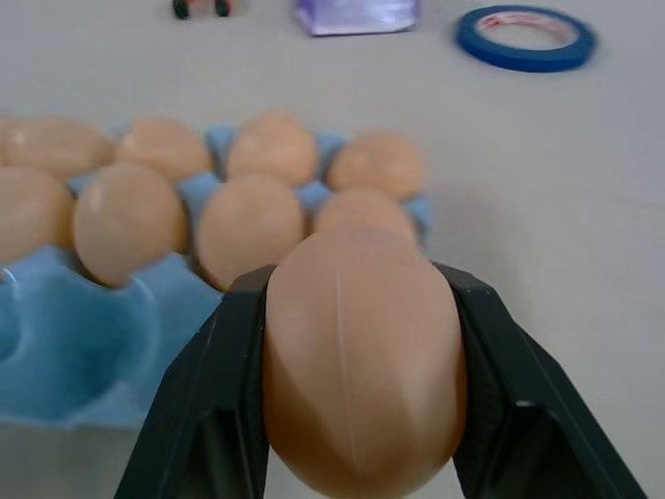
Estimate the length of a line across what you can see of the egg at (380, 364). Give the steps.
True size ≈ 3.3 cm
Endpoints: (263, 364), (464, 364)
Size in the image = 464 - 263 = 201 px
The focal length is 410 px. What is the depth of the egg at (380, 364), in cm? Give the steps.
Distance from the camera = focal length · true size / size in the image = 410 · 3.3 / 201 = 6.7 cm
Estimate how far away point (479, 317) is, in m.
0.068
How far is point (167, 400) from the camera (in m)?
0.058
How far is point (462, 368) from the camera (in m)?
0.068
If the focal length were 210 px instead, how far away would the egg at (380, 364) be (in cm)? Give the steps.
Distance from the camera = focal length · true size / size in the image = 210 · 3.3 / 201 = 3.4 cm
